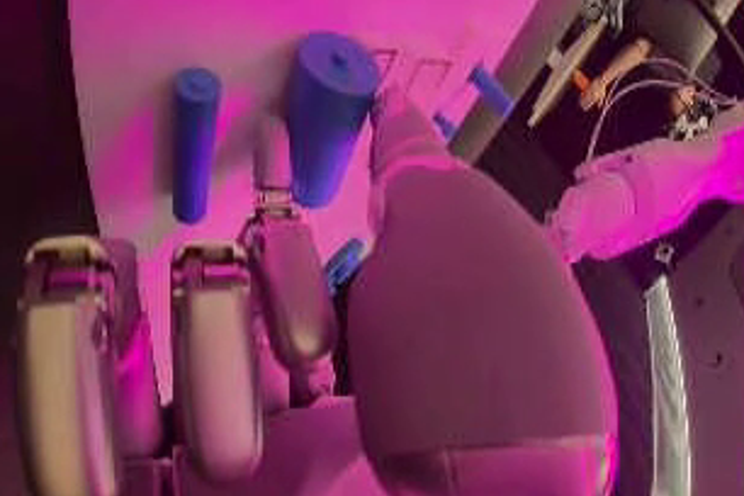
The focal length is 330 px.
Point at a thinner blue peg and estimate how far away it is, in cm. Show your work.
Pixel: (195, 137)
Endpoints: (195, 69), (195, 222)
Size in the image = 222 - 69 = 153 px
True size ≈ 4.7 cm
Distance from the camera = focal length × true size / size in the image = 330 × 4.7 / 153 = 10.1 cm
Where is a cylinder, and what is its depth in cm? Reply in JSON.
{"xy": [329, 113], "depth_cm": 12.0}
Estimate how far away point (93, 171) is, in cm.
8.9
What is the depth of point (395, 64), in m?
0.15
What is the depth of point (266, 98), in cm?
12.9
